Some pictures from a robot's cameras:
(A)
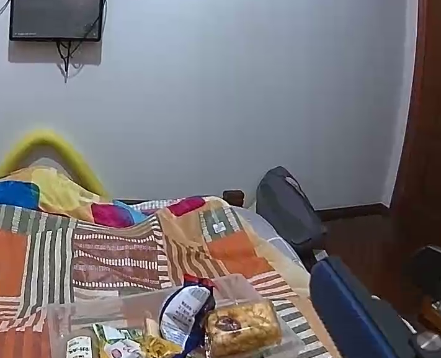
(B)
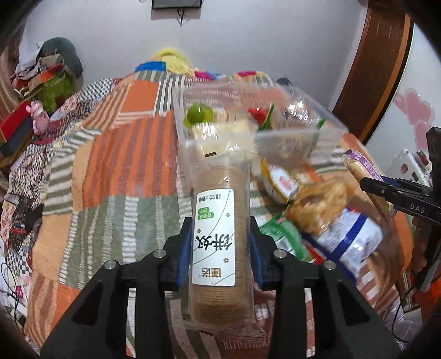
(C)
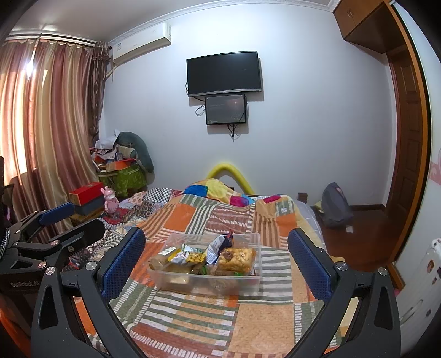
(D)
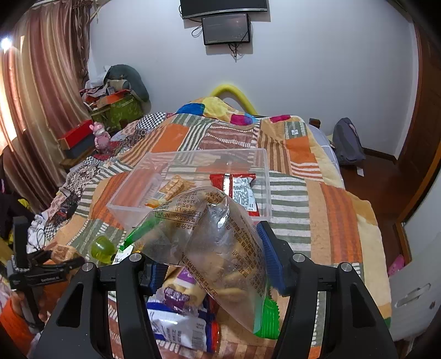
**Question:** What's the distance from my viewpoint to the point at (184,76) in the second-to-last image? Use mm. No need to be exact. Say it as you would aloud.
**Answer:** one thousand five hundred twenty-six millimetres

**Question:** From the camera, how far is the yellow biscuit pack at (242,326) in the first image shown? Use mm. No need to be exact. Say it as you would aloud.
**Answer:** three hundred seventy-two millimetres

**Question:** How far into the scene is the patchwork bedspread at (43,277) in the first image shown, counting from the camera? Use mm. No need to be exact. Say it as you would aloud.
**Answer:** six hundred thirty-nine millimetres

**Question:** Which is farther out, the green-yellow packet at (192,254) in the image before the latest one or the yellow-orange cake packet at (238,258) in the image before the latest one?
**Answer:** the green-yellow packet

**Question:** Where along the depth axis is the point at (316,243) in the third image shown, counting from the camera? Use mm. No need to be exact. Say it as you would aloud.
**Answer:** five hundred thirty-six millimetres

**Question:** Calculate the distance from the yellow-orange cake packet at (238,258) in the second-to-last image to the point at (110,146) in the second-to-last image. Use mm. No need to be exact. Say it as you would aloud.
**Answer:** one thousand nine hundred forty-seven millimetres

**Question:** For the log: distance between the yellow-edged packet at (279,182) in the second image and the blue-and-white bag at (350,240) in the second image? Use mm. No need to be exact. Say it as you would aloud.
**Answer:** ninety-nine millimetres

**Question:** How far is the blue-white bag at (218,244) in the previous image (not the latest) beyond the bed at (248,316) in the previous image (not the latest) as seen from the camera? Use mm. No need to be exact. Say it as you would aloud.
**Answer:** one hundred eleven millimetres

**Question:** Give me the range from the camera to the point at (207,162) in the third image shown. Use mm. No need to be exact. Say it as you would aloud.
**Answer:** one thousand seven hundred seventy-nine millimetres

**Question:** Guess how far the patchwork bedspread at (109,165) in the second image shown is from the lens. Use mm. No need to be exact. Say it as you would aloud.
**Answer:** two hundred ten millimetres

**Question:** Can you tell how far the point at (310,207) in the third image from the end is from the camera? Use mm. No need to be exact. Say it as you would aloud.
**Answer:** one hundred forty-three millimetres

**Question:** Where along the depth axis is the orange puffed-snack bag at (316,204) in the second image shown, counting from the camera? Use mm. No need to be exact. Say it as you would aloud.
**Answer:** one hundred forty-two millimetres

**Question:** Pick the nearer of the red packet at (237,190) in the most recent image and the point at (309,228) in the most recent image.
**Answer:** the point at (309,228) in the most recent image

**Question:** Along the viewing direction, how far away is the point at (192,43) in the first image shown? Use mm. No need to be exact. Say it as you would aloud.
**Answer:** one thousand six hundred fifty-five millimetres

